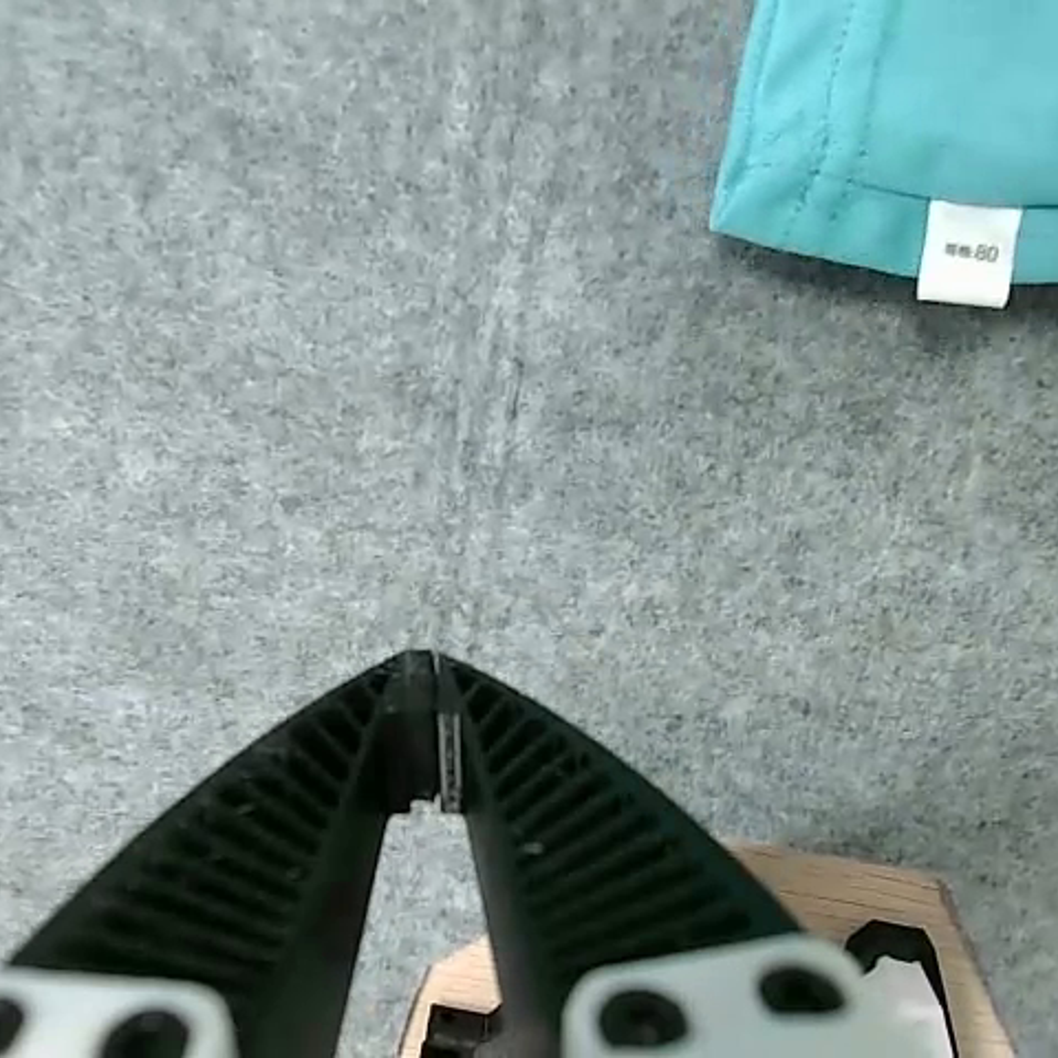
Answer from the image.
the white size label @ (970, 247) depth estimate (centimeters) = 17
